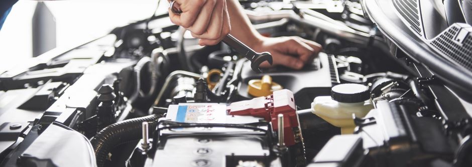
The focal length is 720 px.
* **the yellow oil filler cap at (262,87) long side:** 0.08 m
* **greater camera distance (the black reservoir cap at (350,93), the yellow oil filler cap at (262,87)):** the yellow oil filler cap
* **straight-line distance the red battery terminal cover at (271,111) to the engine cover at (298,78):** 0.35 m
